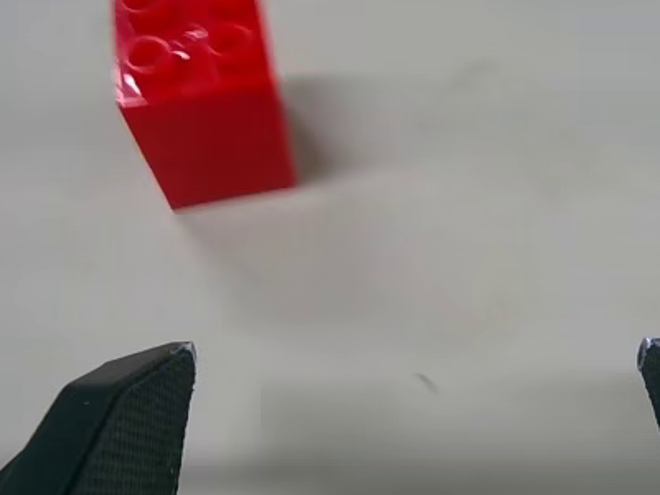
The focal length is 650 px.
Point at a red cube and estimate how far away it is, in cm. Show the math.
Position in the image: (203, 89)
Endpoints: (118, 103), (274, 74)
Apparent size = √((274 − 118)² + (103 − 74)²) = 159 px
Real size ≈ 3.1 cm
Depth = focal length × real size / apparent size = 650 × 3.1 / 159 = 12.7 cm
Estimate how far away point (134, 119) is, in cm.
13.0
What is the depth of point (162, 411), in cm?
8.7
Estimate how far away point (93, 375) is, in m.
0.08
